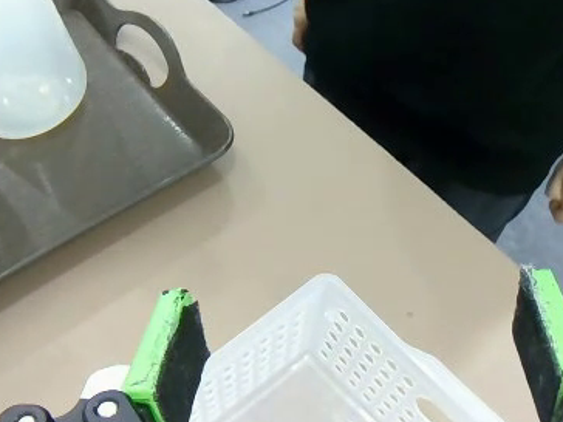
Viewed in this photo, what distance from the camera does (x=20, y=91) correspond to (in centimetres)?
37.7

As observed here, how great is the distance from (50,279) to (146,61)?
21.4 centimetres

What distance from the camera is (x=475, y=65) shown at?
1.471 feet

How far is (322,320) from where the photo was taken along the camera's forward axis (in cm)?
30.6

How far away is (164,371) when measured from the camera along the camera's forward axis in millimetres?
112

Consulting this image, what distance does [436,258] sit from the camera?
0.391 meters

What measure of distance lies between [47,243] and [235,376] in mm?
168

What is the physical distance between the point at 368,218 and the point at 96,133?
0.219 meters

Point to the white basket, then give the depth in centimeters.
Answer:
(317, 408), 31.9 centimeters

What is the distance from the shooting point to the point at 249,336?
0.886ft

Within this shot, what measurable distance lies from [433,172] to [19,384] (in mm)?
437

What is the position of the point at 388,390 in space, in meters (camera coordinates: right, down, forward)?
(0.056, 0.098, 0.291)

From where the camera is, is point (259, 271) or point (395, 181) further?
point (395, 181)

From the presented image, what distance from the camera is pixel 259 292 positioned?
14.27 inches

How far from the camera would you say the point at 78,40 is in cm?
48.3

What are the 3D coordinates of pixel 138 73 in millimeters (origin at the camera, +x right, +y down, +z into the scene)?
(-125, -116, 464)

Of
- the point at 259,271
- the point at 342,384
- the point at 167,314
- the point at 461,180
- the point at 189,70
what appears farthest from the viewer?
the point at 461,180

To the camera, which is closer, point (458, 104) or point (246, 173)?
point (246, 173)
